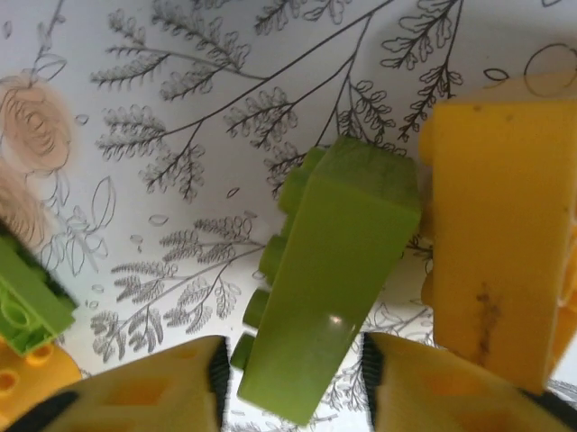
Before I do anything, I need to know how wide the green lego at (352, 204) is. Report lengths in cm. Roughly is fine. Tell me briefly. Around 2 cm, I'd say.
What is the distance between the camera and the green lego at (352, 204) in cm? Roughly is fine. Answer in a sentence. It's roughly 6 cm from the lens.
In the real world, how long is the green lego at (352, 204) in cm? Roughly is fine. Tell me briefly. About 7 cm.
